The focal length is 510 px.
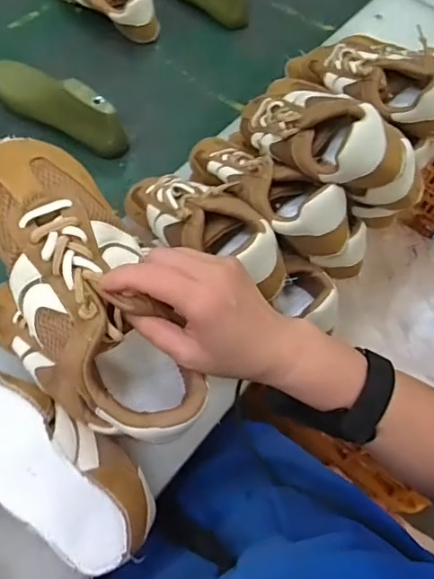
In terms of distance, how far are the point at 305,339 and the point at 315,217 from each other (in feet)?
0.618

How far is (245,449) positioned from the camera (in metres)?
0.535

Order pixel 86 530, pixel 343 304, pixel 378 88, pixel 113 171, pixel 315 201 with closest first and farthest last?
pixel 86 530, pixel 315 201, pixel 378 88, pixel 113 171, pixel 343 304

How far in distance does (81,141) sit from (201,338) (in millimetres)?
487

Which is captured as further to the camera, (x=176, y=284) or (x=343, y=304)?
(x=343, y=304)

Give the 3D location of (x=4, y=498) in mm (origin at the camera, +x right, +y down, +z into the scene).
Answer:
(-187, 183, 461)

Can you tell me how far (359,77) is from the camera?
609 millimetres

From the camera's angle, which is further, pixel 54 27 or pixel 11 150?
pixel 54 27

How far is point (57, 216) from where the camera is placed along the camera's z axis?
33.5 centimetres

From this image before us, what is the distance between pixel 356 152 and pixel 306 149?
6.7 cm

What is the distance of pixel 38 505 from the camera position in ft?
1.484

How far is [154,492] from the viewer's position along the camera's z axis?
490mm

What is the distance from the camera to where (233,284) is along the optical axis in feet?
1.044

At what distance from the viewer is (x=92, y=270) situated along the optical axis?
0.328 meters

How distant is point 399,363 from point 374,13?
611 mm

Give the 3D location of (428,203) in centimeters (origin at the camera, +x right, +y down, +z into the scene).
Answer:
(48.9, -20.1, 119.0)

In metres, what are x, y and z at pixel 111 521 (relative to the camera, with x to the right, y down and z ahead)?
(-0.085, 0.187, 0.429)

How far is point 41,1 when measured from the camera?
85.1cm

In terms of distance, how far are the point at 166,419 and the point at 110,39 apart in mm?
732

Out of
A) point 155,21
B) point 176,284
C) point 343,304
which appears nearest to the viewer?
point 176,284

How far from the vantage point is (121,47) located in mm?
832

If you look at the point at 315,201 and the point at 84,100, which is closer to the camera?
the point at 315,201

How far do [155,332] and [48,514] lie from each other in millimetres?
226
